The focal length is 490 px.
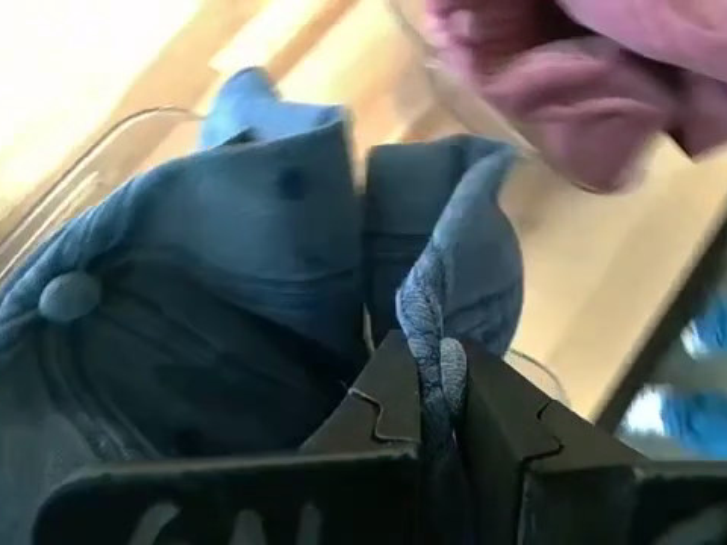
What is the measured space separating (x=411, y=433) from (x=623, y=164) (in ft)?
0.724

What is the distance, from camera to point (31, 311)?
0.484 feet

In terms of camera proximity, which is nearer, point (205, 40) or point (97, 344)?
point (97, 344)

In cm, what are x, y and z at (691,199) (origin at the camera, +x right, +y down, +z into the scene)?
(25.6, -5.8, 36.1)

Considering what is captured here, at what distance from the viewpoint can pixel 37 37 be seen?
343 mm

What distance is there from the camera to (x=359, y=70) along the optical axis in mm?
356

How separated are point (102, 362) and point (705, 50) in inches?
10.22

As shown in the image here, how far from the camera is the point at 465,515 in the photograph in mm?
83

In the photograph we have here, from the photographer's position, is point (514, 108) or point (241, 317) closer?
point (241, 317)

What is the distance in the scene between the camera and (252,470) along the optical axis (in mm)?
36

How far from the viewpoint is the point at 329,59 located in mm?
355

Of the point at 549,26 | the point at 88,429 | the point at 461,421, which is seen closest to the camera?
the point at 461,421

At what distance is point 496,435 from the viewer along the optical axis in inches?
2.62

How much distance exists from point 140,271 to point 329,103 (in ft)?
0.765

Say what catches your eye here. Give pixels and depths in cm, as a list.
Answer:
- blue hat (190, 303): 15.8 cm

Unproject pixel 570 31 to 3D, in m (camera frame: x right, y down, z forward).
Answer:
(0.099, -0.115, 0.226)

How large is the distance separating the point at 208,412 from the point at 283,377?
0.081 ft

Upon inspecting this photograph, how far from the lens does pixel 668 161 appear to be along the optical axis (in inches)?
14.31
